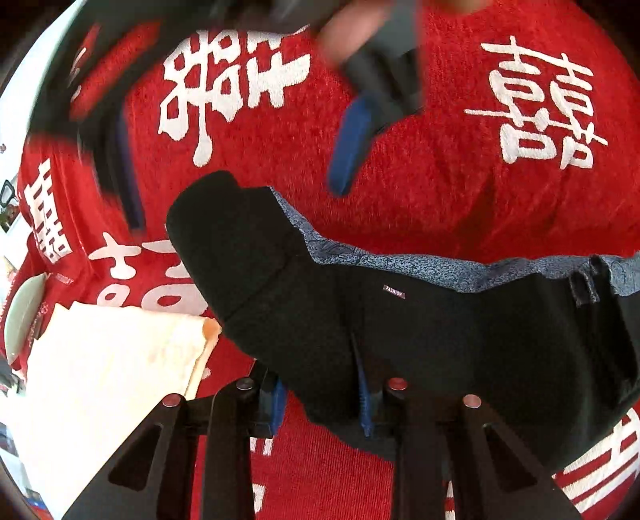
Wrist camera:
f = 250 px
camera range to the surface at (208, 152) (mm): 210
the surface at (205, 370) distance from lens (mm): 212
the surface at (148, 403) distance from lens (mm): 190
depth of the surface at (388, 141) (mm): 183
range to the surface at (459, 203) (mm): 202
